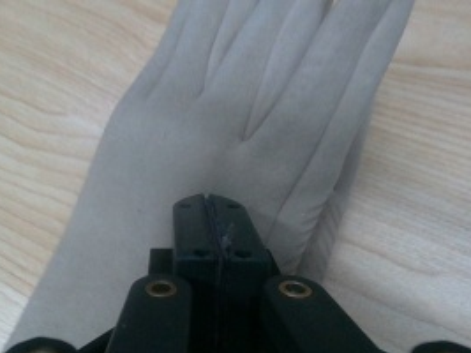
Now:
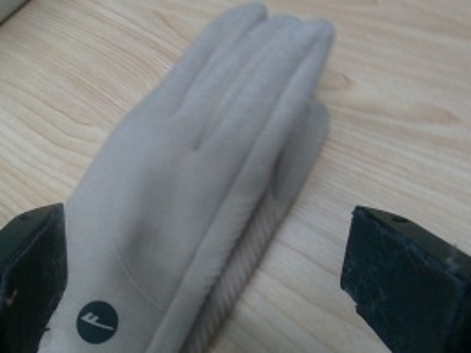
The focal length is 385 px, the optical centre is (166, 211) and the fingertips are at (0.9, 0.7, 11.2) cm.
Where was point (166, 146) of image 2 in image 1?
[200, 136]
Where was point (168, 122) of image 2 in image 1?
[196, 105]
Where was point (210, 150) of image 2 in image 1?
[267, 141]
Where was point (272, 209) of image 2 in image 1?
[335, 203]
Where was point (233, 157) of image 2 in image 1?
[301, 149]
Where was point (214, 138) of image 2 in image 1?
[270, 124]
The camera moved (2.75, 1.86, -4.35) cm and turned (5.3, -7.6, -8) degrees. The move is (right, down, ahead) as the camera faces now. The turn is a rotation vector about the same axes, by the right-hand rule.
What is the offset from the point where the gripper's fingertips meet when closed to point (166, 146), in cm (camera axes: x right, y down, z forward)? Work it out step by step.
Same point in image 1: (200, 136)
Lens distortion: small
Corrected for the turn = (200, 136) rotated by (-5.3, 7.6, 8) degrees = (259, 180)
Disparity in x = 259 - 166 = 93 px
Pixels from centre = 259 - 166 = 93 px
Depth = (focal length * move right - pixels from centre * move ahead) / disparity = (385 * 2.75 - 93 * (-4.35)) / 93 = (1058.75 - (-404.55)) / 93 = 1463.3 / 93 = 15.7 cm
Right of the camera = (x - centre x) * depth / focal length = (166 - 166) * 15.7 / 385 = 0.0 cm
Down from the camera = (y - centre y) * depth / focal length = (146 - 211) * 15.7 / 385 = -2.7 cm
From the fingertips = (right, down, depth) - fingertips = (0.0, -2.7, 15.7) - (0.9, 0.7, 11.2) = (-0.9, -3.4, 4.5) cm
Between the fingers? no
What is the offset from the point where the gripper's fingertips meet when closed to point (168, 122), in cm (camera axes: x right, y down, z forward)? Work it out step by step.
Same point in image 1: (196, 105)
Lens distortion: small
Corrected for the turn = (196, 105) rotated by (-5.3, 7.6, 8) degrees = (259, 149)
Disparity in x = 259 - 168 = 91 px
Pixels from centre = 259 - 166 = 93 px
Depth = (focal length * move right - pixels from centre * move ahead) / disparity = (385 * 2.75 - 93 * (-4.35)) / 91 = (1058.75 - (-404.55)) / 91 = 1463.3 / 91 = 16.1 cm
Right of the camera = (x - centre x) * depth / focal length = (168 - 166) * 16.1 / 385 = 0.1 cm
Down from the camera = (y - centre y) * depth / focal length = (122 - 211) * 16.1 / 385 = -3.7 cm
From the fingertips = (right, down, depth) - fingertips = (0.1, -3.7, 16.1) - (0.9, 0.7, 11.2) = (-0.8, -4.4, 4.9) cm
Between the fingers? no
